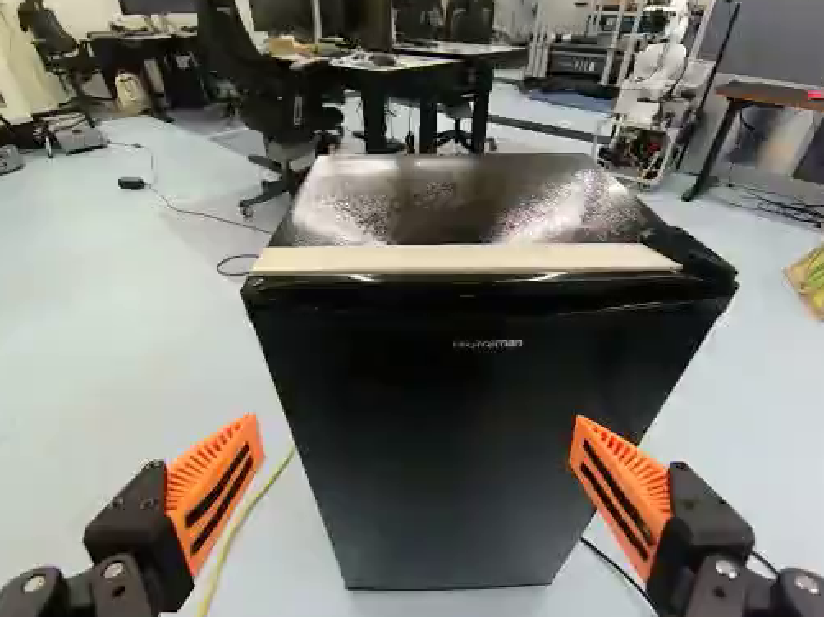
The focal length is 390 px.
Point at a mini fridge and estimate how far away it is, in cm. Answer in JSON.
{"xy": [450, 306], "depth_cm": 38.0}
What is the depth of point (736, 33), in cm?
229.0
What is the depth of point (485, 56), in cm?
203.6
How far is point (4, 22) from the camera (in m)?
3.633
